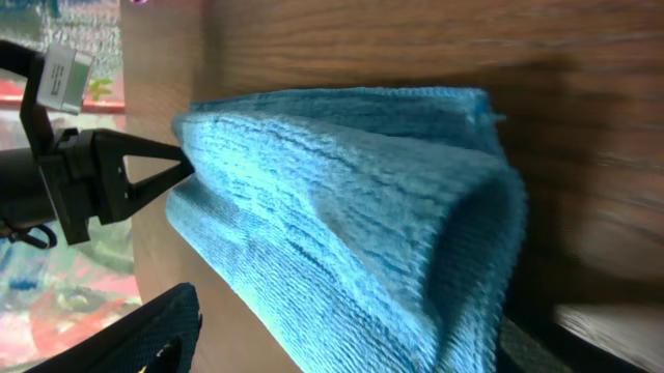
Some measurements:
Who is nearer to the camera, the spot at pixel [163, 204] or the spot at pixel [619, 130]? spot at pixel [619, 130]
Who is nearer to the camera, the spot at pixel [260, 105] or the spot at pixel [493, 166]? spot at pixel [493, 166]
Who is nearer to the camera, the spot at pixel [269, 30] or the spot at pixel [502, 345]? spot at pixel [502, 345]
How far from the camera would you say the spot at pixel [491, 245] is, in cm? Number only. 7.7
